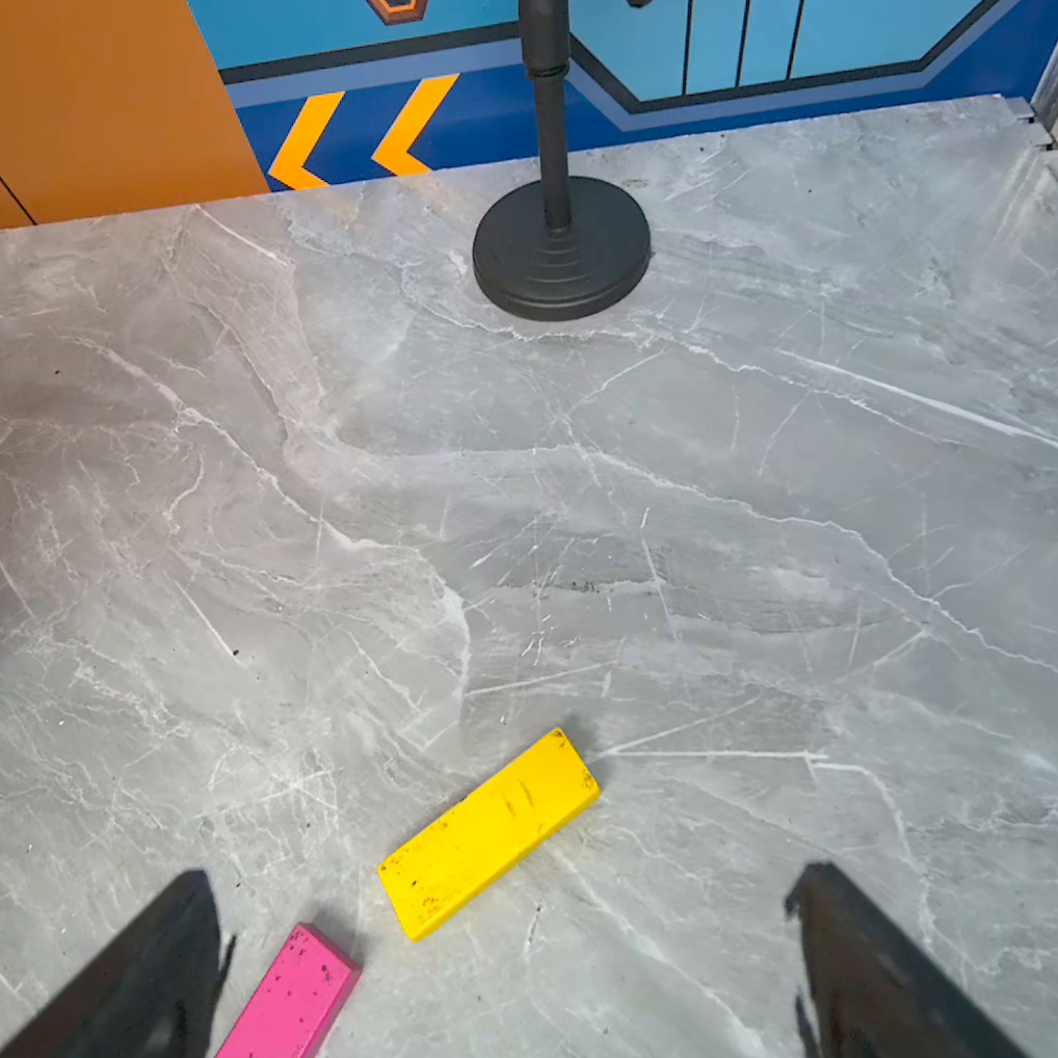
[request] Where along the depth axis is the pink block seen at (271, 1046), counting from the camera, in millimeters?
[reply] Approximately 255 mm.
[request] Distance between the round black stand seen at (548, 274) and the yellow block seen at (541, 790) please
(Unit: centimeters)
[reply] My estimate is 28.2 cm.
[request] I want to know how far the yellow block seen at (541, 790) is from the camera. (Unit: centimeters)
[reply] The yellow block seen at (541, 790) sits about 28.4 cm away.
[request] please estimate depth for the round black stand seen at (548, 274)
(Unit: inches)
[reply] Its depth is about 17.0 in.
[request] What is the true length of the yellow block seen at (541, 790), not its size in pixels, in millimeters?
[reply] I'd put the yellow block seen at (541, 790) at 90 mm.
